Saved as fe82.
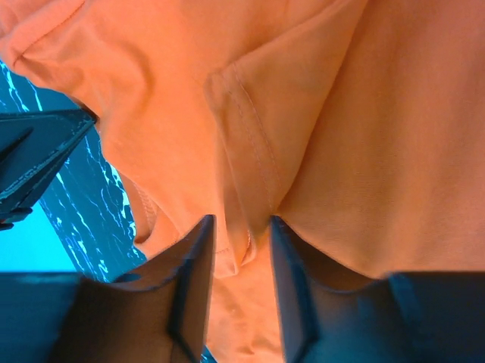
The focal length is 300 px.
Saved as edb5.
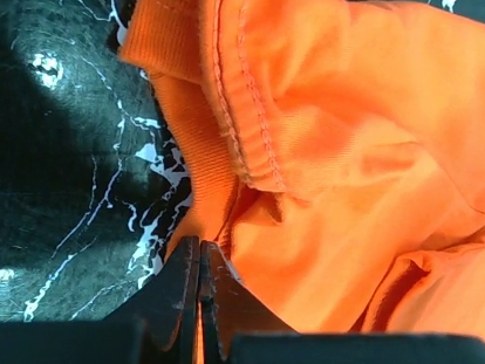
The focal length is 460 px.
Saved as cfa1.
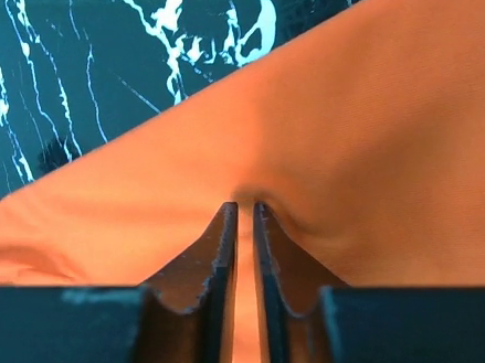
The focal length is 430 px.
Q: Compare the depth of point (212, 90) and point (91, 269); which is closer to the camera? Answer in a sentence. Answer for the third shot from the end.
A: From the camera's viewpoint, the closer of point (212, 90) and point (91, 269) is point (212, 90).
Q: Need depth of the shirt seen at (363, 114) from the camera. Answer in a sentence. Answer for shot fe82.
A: In camera coordinates, the shirt seen at (363, 114) has a depth of 10.9 cm.
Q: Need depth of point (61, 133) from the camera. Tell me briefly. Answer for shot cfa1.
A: Point (61, 133) is at a depth of 22.6 cm.
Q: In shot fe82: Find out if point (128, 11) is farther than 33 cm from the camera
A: no
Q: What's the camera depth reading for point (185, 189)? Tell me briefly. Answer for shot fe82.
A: Along the camera's viewing axis, point (185, 189) is 18.3 cm out.
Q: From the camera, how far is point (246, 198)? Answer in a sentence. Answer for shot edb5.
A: The estimated depth of point (246, 198) from the camera is 14.2 cm.
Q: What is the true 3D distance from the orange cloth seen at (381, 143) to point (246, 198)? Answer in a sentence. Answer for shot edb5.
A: The vector from the orange cloth seen at (381, 143) to point (246, 198) has a length of 5.0 cm.
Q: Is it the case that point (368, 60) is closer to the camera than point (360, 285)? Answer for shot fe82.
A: no
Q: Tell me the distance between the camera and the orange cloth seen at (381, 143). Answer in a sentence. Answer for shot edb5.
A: The orange cloth seen at (381, 143) has a depth from the camera of 15.5 cm.
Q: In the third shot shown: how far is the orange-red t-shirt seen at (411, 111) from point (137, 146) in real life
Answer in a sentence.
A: The actual distance between point (137, 146) and the orange-red t-shirt seen at (411, 111) is close to 11.0 cm.
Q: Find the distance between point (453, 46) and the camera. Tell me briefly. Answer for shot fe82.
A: Point (453, 46) has a depth from the camera of 8.7 cm.
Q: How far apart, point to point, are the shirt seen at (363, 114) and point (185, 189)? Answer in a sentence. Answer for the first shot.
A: Between the shirt seen at (363, 114) and point (185, 189), the distance is 11.3 cm.
